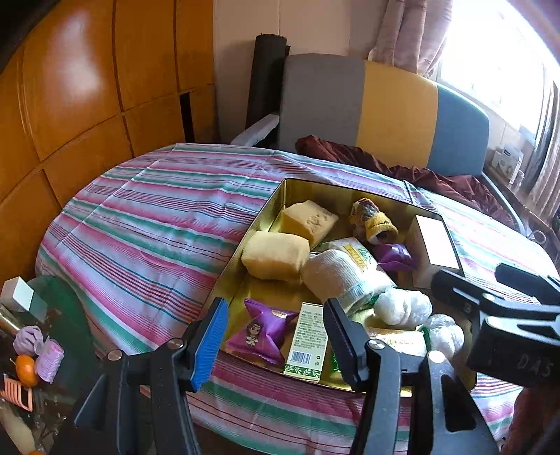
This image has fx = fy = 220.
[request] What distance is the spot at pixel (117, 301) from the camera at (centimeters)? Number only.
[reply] 22.0
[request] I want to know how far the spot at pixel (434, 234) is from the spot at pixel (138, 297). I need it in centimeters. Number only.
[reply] 40.2
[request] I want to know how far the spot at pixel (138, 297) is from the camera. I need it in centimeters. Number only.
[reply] 22.9
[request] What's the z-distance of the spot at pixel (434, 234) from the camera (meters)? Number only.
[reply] 0.236
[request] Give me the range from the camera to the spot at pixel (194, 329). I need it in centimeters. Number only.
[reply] 8.7
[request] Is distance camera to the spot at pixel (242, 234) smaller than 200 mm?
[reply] no
